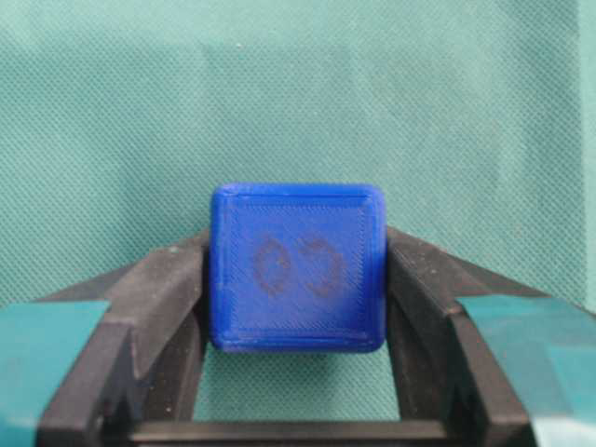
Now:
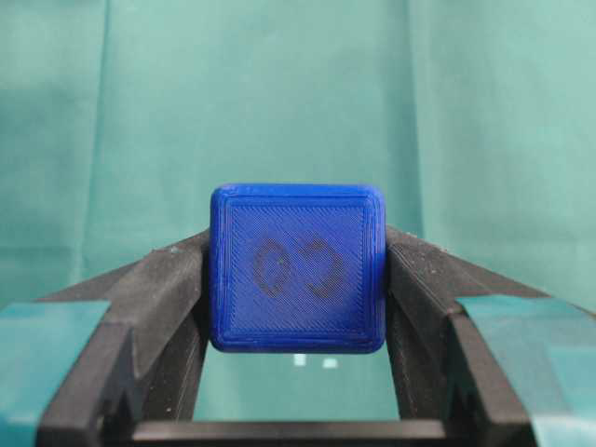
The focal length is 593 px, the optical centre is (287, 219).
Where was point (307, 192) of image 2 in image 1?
moved
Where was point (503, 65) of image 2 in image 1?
out of view
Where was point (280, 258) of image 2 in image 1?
moved
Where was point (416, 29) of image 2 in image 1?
out of view
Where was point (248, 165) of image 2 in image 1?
out of view
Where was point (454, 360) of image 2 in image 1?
on the gripper
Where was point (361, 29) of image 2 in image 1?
out of view
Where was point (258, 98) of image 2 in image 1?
out of view
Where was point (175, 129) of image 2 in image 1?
out of view
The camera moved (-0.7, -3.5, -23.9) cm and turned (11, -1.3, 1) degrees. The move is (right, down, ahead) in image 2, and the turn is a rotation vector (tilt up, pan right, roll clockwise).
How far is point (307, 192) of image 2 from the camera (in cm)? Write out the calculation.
Same point in image 1: it moved, so can't triangulate
Depth ~ 14.3 cm
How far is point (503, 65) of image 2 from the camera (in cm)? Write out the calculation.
Same point in image 1: out of view, so can't triangulate
Depth ~ 45.3 cm
